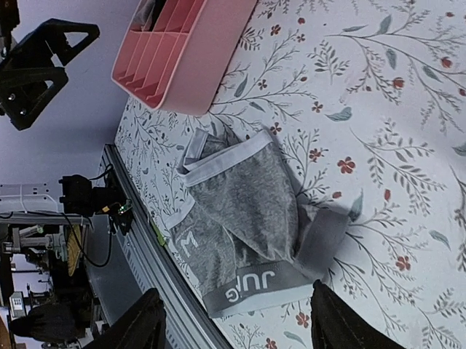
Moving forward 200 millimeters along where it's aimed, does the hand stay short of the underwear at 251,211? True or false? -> False.
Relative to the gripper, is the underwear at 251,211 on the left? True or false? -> False.
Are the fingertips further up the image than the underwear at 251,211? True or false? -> False.
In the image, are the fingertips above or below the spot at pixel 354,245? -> Below.
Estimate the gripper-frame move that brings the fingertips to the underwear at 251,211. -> Right by 18 millimeters / down by 61 millimeters / forward by 157 millimeters.
